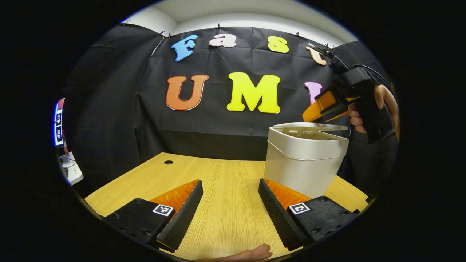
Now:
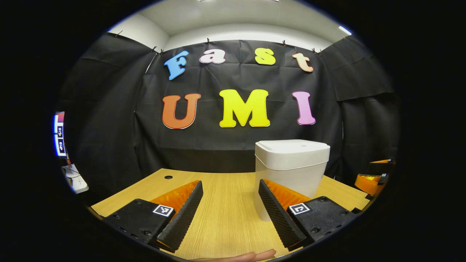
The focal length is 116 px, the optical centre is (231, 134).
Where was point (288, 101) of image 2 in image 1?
[299, 90]
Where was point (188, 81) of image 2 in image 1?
[195, 63]
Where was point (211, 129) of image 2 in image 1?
[217, 112]
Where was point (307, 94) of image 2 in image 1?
[319, 86]
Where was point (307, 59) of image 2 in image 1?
[320, 53]
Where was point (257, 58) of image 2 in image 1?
[269, 45]
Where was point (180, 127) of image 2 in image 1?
[184, 108]
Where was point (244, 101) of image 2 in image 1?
[255, 85]
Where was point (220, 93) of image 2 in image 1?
[230, 75]
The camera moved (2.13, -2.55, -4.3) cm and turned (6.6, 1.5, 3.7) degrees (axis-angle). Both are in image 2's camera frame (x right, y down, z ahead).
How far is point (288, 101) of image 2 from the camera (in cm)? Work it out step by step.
In image 1: (299, 90)
Lens distortion: too large to triangulate
Estimated depth ~ 72.2 cm
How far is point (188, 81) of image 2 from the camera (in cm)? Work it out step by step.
In image 1: (195, 63)
Lens distortion: too large to triangulate
Estimated depth ~ 70.9 cm
